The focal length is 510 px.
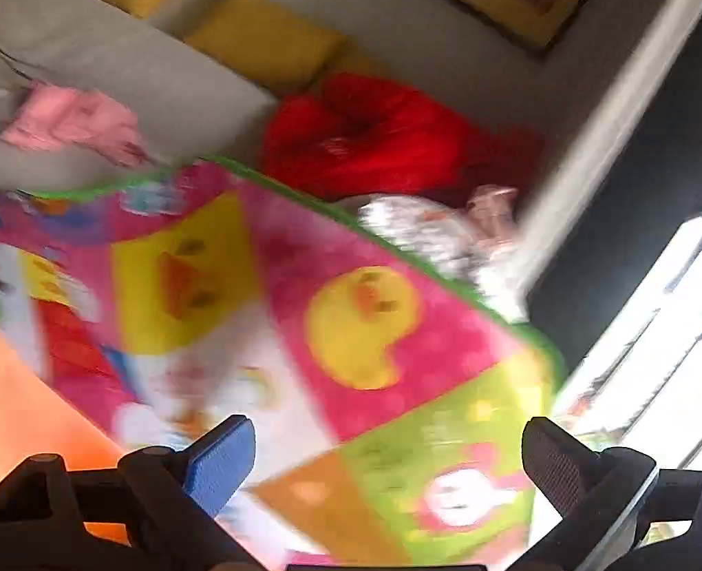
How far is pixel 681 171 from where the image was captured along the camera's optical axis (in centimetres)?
94.1

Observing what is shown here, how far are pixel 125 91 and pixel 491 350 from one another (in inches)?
42.98

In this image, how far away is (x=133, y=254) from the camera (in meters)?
0.652

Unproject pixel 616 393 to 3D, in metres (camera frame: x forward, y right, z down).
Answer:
(3.109, 1.801, 0.731)

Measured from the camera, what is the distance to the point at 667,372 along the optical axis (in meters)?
2.726

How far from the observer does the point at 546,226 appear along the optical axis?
88.2 cm

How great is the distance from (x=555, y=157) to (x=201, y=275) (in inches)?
26.29

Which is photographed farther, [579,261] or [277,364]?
[579,261]

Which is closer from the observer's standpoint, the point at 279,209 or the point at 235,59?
the point at 279,209

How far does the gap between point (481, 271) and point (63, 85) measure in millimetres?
1137

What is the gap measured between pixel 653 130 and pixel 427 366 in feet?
2.537

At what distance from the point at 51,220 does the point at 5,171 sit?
6.03 inches

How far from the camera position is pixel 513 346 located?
51.4 cm

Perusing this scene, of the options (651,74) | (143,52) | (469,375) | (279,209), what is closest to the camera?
(469,375)

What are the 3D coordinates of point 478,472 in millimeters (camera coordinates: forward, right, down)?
(518, 137, 202)

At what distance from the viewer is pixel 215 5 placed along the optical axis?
125.1cm

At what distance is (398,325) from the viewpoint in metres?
0.517

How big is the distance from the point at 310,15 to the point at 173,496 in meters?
1.437

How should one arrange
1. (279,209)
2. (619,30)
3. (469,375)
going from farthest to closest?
(619,30) > (279,209) > (469,375)

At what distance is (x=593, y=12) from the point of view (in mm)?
1133

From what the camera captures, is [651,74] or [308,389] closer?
[308,389]

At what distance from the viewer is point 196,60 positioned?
1179 millimetres

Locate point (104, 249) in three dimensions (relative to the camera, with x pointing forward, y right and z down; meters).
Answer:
(0.643, -0.336, -0.051)
